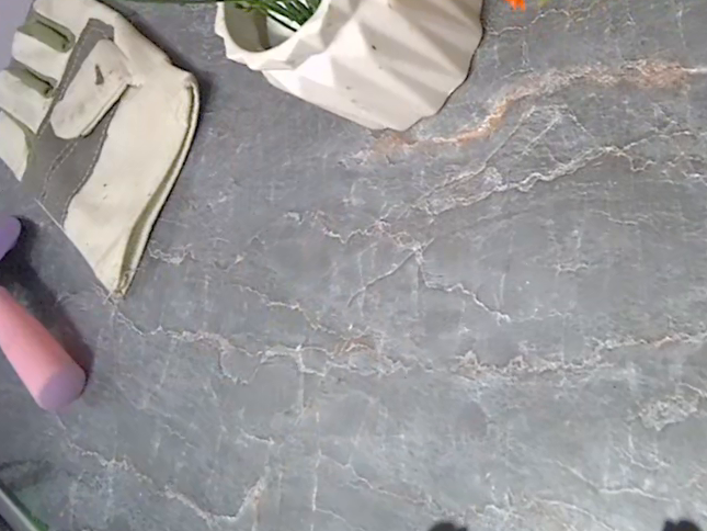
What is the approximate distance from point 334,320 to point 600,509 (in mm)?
150

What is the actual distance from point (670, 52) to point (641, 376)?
113 mm

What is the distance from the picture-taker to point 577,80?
0.927 ft

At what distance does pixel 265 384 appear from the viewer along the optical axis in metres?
0.387

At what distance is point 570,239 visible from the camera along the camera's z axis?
0.906 feet

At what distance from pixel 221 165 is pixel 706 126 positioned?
278 mm

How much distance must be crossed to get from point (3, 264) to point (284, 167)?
0.275 m

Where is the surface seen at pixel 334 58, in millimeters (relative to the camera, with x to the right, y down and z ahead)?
(-6, -76, 291)

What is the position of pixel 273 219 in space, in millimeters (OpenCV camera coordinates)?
(-37, -24, 403)

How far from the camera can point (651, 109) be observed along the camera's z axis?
257 millimetres

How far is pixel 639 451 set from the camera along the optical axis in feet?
0.811

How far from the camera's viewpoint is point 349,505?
13.29 inches

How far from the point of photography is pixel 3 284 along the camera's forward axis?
0.588 metres

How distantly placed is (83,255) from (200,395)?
0.462 ft

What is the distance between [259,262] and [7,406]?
0.234 m

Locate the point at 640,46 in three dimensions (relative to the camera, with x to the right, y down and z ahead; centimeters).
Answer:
(11.0, -7.9, 26.3)

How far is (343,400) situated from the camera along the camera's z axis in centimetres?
34.9

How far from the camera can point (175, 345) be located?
0.442m
